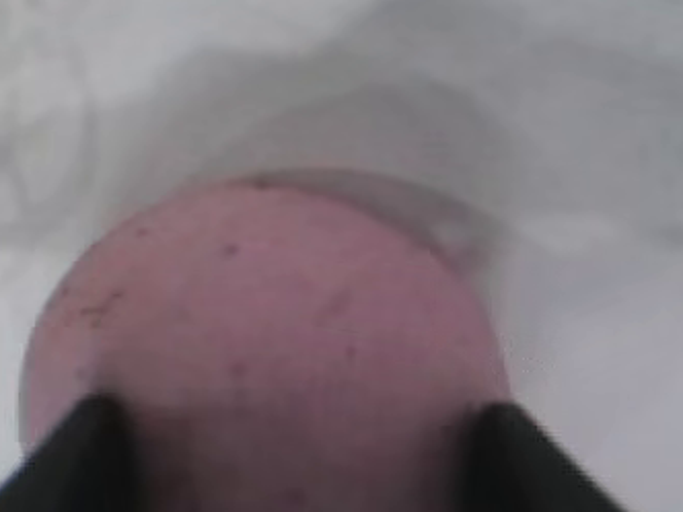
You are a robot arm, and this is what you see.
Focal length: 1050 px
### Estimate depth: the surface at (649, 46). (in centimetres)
14.2 centimetres or so.

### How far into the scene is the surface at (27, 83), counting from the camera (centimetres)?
The depth is 16.7 centimetres.

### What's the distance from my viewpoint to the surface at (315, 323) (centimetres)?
Somewhere near 11.8 centimetres.

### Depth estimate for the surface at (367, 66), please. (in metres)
Somewhere near 0.153 metres.

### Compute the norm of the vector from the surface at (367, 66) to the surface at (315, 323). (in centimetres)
About 5.0 centimetres, straight-line.

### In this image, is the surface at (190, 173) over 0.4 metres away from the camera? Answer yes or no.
no

